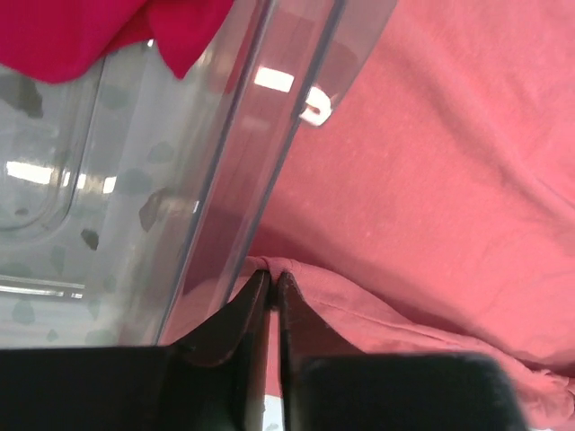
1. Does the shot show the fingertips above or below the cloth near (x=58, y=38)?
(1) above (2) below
2
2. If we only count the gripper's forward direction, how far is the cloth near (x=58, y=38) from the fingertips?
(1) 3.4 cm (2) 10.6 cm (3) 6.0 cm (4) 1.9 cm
3
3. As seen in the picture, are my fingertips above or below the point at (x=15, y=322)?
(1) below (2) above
2
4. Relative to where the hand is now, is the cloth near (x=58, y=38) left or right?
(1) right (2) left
2
